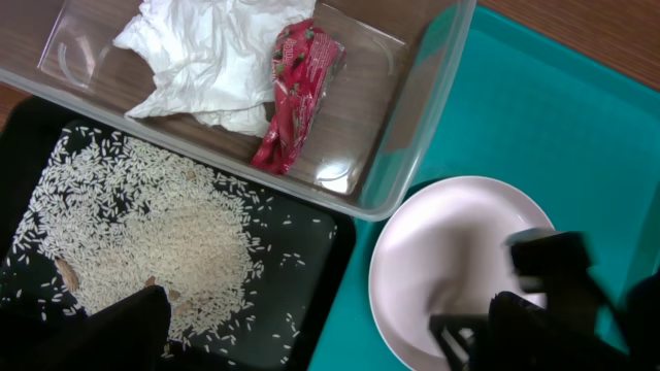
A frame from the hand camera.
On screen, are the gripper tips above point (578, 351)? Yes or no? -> Yes
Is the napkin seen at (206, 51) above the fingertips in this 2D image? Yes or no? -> Yes
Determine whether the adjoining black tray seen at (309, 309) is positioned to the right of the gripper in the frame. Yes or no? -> No
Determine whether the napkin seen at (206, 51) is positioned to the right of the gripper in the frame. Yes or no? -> No
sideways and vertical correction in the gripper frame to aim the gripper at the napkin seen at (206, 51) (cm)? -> Left 9.6 cm; up 5.3 cm
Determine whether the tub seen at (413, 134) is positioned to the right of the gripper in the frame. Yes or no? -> Yes
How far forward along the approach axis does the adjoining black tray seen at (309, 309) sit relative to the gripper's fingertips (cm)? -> 15.1 cm
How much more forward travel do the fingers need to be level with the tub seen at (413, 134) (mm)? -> 145 mm
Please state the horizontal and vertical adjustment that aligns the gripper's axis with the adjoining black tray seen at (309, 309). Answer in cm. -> Left 1.9 cm; down 16.0 cm
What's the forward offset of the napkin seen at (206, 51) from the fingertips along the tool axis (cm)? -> 20.7 cm
